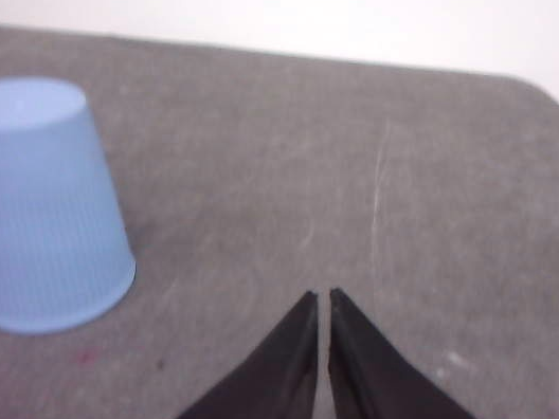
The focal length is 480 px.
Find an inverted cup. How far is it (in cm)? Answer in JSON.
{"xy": [42, 204], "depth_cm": 22.0}
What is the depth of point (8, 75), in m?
0.52
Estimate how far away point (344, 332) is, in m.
0.10
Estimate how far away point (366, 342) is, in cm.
9.5
